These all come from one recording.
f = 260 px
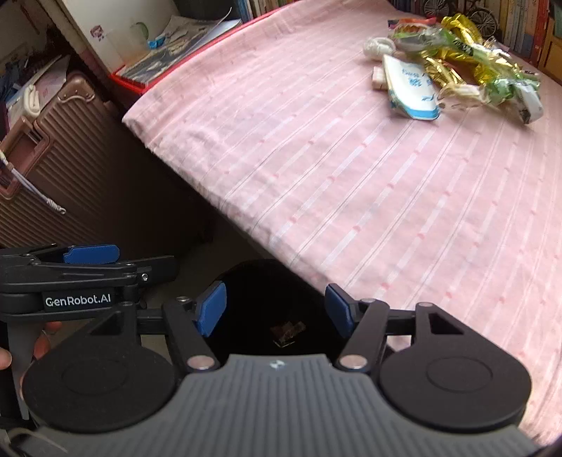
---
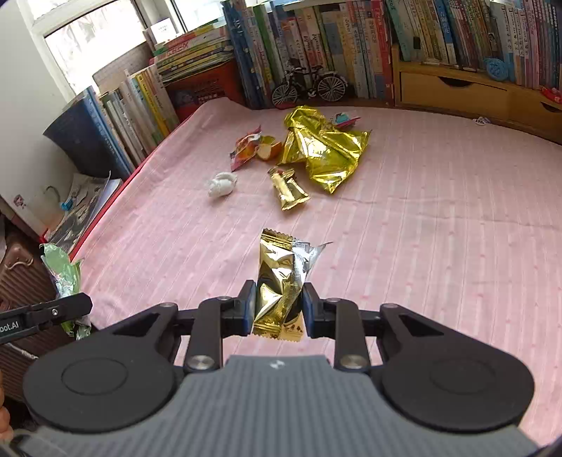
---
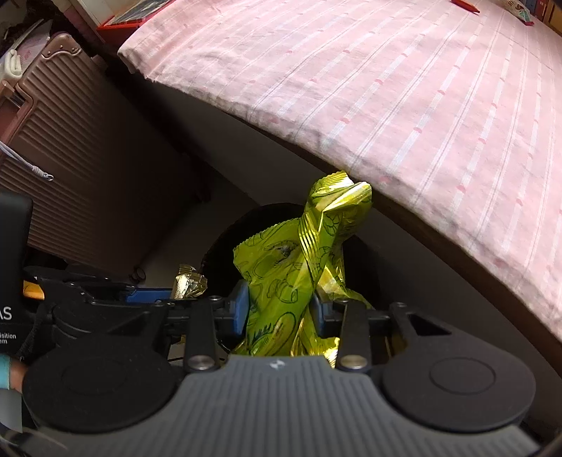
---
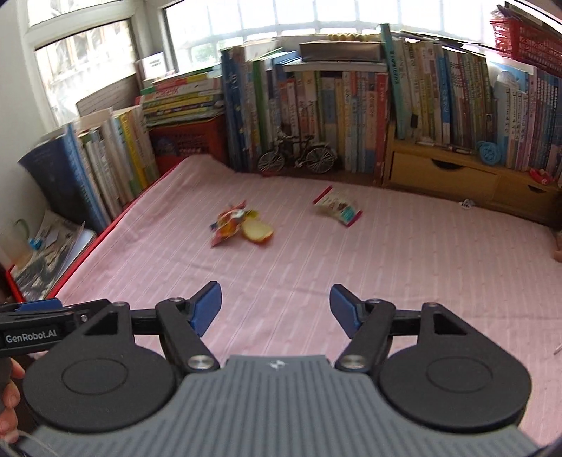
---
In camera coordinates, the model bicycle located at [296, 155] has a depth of 57.0 cm.
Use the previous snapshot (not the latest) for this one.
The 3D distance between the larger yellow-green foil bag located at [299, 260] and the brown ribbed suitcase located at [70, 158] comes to 61.0 cm.
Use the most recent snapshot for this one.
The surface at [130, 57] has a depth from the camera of 64.0 cm.
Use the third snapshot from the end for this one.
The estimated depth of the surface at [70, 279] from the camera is 18.6 cm.
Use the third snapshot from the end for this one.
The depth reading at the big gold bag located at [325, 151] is 36.2 cm.
